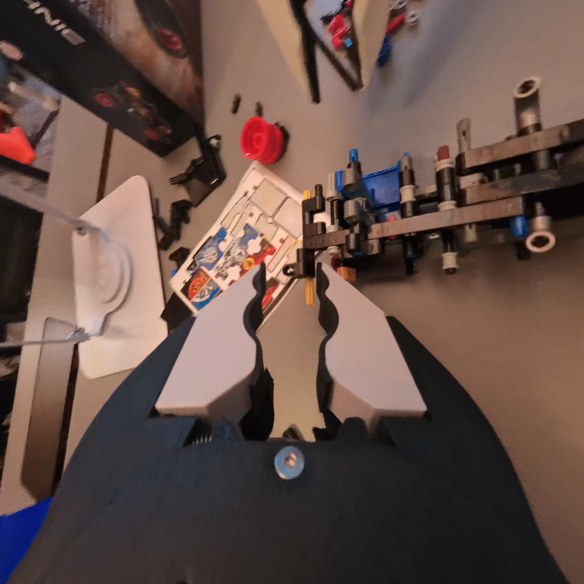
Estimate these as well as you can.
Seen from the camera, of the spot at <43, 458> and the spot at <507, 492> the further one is the spot at <43, 458>.
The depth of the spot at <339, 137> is nineteen centimetres.
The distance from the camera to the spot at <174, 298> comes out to twenty-five centimetres.
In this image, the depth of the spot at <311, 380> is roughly eighteen centimetres.
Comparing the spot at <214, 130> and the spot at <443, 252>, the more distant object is the spot at <214, 130>.
